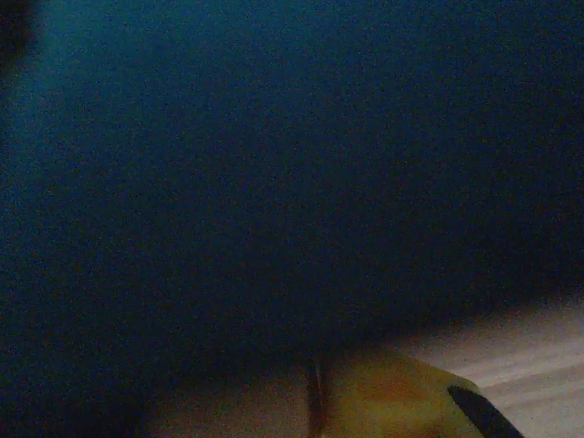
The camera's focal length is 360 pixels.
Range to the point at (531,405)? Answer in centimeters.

Close to 14.0 centimeters.

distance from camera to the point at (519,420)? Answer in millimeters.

About 138 millimeters.

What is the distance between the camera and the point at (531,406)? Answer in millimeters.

139 millimeters, roughly.

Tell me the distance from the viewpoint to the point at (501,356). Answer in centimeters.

14.7 centimeters or so.

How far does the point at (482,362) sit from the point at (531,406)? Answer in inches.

Roughly 0.9 inches in a straight line.

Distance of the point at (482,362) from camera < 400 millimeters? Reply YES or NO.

YES

